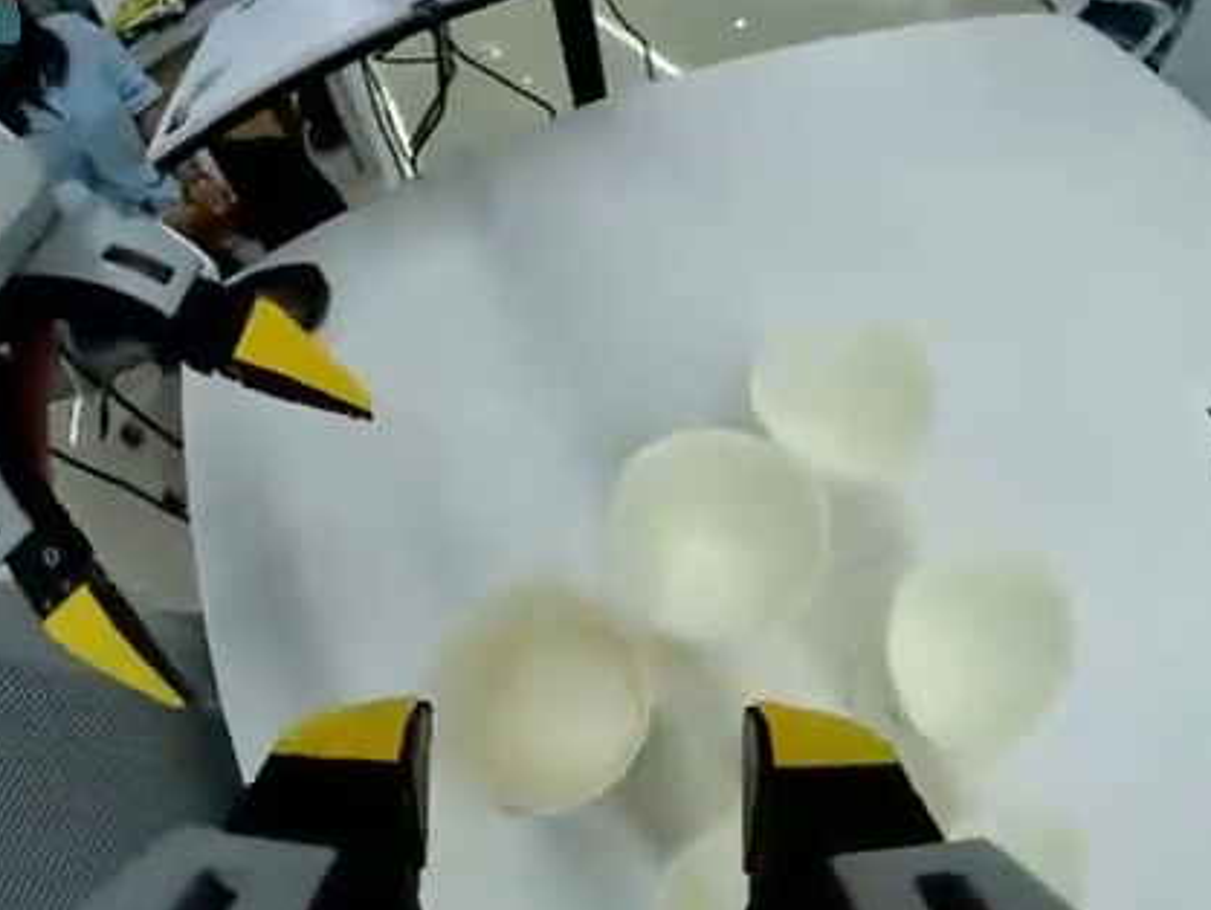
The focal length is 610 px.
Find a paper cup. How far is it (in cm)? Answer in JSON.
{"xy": [717, 526], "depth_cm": 19.7}
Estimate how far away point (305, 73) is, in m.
0.290
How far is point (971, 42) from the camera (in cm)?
47.6
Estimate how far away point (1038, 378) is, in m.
0.277
